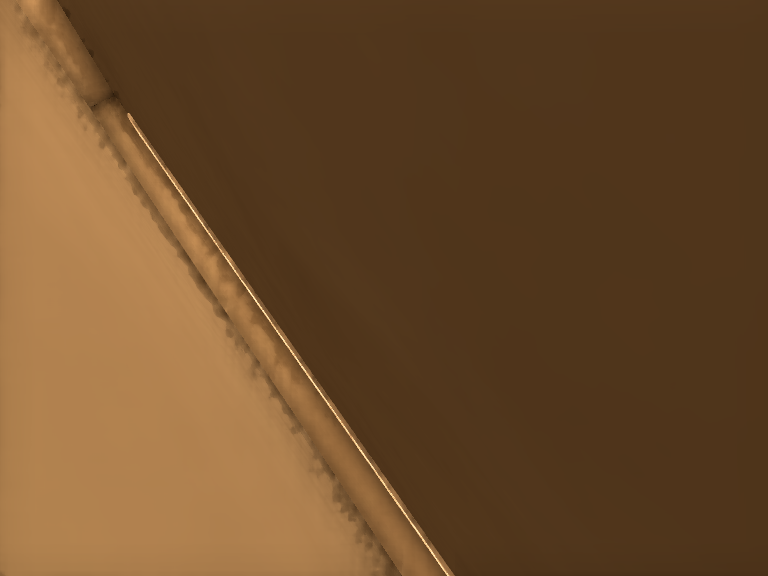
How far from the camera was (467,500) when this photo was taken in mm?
489

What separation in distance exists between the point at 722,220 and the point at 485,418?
0.703 feet

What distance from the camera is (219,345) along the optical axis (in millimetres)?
293

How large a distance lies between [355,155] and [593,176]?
134 millimetres

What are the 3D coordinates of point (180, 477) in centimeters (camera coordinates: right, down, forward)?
(-2.6, 2.4, 6.4)

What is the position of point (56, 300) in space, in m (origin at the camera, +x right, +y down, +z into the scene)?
(-0.040, 0.002, 0.062)

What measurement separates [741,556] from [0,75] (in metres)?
0.260

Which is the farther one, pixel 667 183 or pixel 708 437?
pixel 708 437

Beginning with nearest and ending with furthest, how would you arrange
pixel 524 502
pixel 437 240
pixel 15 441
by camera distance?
pixel 15 441 < pixel 437 240 < pixel 524 502

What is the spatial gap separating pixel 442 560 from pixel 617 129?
129.8cm

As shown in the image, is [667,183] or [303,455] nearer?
[667,183]

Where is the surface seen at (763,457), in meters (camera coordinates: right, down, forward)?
(0.091, 0.041, 0.122)

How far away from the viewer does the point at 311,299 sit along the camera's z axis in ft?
1.983

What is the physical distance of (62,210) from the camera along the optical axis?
103 millimetres

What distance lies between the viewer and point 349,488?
1347 millimetres

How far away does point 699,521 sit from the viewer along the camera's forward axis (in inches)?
6.36

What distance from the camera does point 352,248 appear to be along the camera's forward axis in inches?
12.75

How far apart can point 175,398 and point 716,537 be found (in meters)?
0.168

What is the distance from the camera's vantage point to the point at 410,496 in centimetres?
98.6

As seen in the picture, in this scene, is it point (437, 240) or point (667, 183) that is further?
point (437, 240)

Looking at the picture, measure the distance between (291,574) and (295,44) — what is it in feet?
0.663

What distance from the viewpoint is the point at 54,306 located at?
60 millimetres

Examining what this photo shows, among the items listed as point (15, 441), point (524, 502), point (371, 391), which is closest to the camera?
point (15, 441)
